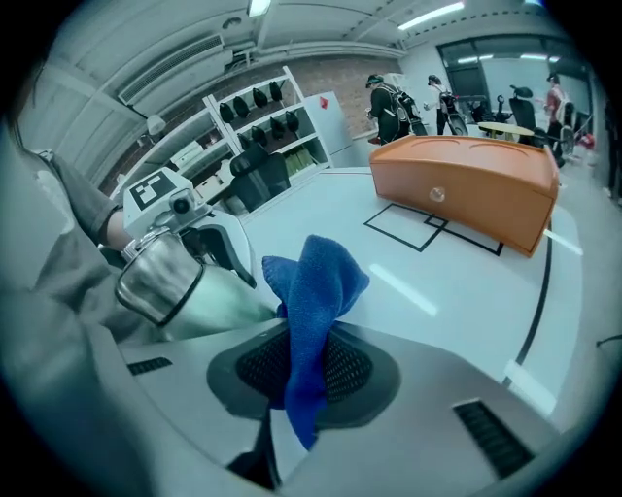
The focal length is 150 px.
Estimate depth: the cloth seen at 313,291. 9 cm
Estimate depth: point 287,182. 113 cm
Estimate depth: point 351,291. 10 cm
Estimate depth: point 352,336. 7 cm
Estimate depth: point 284,299. 10 cm
Estimate depth: point 316,335. 8 cm
